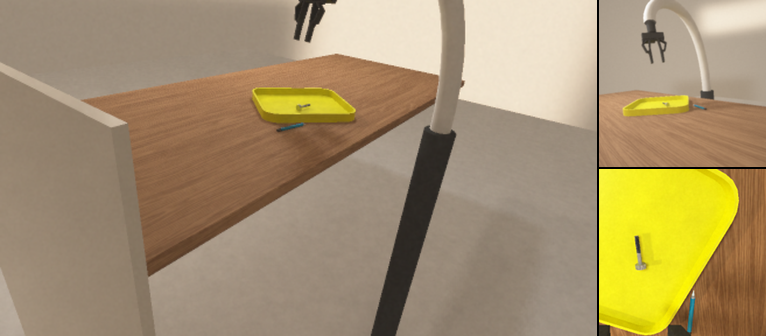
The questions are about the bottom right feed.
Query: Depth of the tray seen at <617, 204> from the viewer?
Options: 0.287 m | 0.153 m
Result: 0.287 m
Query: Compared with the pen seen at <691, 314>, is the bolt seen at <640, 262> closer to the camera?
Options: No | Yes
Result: Yes
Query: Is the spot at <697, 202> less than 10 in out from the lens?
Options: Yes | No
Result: No
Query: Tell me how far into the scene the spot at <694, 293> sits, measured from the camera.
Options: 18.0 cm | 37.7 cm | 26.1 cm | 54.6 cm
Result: 37.7 cm
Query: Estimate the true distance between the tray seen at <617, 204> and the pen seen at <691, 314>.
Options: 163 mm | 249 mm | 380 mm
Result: 249 mm
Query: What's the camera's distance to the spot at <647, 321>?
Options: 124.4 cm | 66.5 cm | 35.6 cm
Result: 35.6 cm
